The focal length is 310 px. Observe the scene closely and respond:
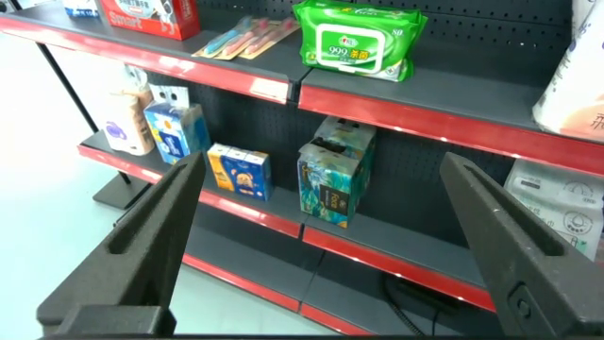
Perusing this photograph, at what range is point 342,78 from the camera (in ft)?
1.77

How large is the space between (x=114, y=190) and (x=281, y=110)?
1.00 meters

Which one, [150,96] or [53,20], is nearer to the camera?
[53,20]

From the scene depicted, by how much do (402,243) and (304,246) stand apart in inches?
18.17

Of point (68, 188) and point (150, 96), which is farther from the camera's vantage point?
point (68, 188)

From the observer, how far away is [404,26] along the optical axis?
46.9 cm

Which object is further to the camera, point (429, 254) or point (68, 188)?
point (68, 188)

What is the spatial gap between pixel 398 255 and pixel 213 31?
673 mm

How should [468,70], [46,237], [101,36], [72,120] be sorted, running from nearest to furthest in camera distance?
[468,70]
[101,36]
[46,237]
[72,120]

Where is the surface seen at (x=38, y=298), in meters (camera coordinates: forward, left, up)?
(1.097, 0.931, -0.436)

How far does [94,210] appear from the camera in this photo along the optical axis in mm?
1388

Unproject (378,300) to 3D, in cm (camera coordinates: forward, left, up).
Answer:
(102.6, -25.6, -41.4)

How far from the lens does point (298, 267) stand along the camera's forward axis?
109.7 cm

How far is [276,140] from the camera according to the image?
100.1 centimetres

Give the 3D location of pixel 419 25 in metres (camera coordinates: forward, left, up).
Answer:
(0.477, -0.182, 0.230)

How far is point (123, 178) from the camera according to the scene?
149.7 cm

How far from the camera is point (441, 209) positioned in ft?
2.77

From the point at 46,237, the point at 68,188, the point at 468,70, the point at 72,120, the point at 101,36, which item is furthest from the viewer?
the point at 72,120

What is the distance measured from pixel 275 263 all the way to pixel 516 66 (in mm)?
888

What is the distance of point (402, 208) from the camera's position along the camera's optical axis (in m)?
0.85

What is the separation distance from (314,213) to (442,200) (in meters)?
0.36

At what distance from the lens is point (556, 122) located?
41.8 cm

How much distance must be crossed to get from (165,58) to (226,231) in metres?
0.73
